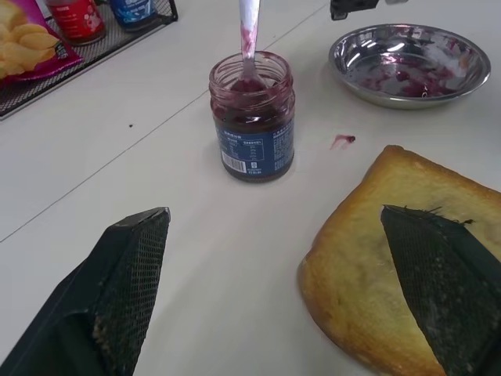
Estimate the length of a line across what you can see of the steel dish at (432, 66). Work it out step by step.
True size ≈ 13.8 cm
Edge pixels: (329, 66), (490, 66)
Size in pixels = 490 − 329 = 161 px
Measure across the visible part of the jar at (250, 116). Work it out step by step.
True size ≈ 5.5 cm
Edge pixels: (214, 120), (294, 113)
Size in pixels = √((294 − 214)² + (120 − 113)²) = 80 px
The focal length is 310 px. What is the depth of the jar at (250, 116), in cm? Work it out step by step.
Depth = focal length × true size ÷ size in pixels = 310 × 5.5 ÷ 80 = 21.3 cm
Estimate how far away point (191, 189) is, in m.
0.244
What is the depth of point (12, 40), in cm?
31.3
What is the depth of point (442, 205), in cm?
19.0
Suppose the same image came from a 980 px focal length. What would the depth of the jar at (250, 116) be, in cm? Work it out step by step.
Depth = focal length × true size ÷ size in pixels = 980 × 5.5 ÷ 80 = 67.4 cm
